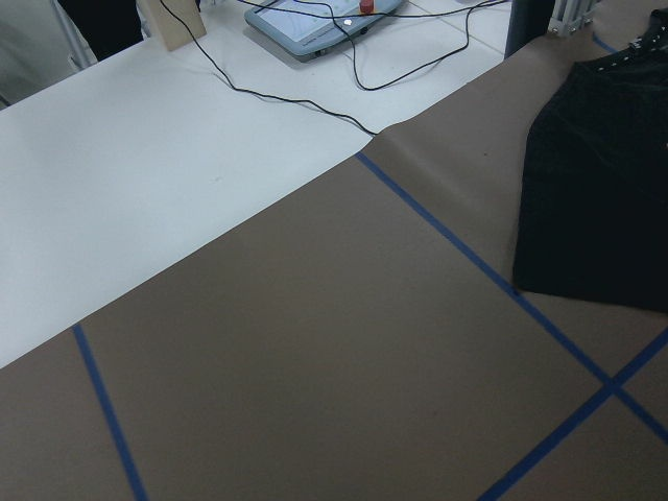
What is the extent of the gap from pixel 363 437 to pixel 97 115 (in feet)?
2.697

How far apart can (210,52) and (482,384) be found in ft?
2.871

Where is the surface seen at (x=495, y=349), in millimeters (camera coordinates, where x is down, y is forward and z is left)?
(95, 481, -159)

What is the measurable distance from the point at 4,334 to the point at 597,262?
0.769 m

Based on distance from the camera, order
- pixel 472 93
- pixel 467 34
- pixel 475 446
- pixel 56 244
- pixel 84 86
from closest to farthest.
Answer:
pixel 475 446 < pixel 472 93 < pixel 56 244 < pixel 467 34 < pixel 84 86

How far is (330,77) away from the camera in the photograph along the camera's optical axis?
92.0 centimetres

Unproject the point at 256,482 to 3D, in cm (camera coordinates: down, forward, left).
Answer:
(20.7, 43.8, 7.1)

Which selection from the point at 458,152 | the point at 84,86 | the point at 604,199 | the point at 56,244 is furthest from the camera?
the point at 84,86

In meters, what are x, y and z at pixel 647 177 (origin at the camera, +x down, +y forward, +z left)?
(-0.088, 0.563, -0.365)

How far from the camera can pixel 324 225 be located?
592 millimetres

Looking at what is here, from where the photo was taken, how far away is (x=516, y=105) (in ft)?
2.194

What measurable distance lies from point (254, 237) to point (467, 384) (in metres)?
0.299

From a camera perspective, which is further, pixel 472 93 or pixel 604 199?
pixel 472 93

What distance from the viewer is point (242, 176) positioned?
31.52 inches

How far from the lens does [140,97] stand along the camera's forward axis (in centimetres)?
96.0

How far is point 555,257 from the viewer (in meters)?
0.528

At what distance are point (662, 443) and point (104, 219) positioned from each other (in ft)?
2.567

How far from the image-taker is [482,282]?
0.524 m

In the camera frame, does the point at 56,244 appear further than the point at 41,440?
Yes

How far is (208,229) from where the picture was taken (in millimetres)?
747

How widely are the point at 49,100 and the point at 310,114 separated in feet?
1.825

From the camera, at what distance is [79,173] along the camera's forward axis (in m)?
0.854

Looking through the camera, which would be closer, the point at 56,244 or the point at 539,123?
the point at 539,123
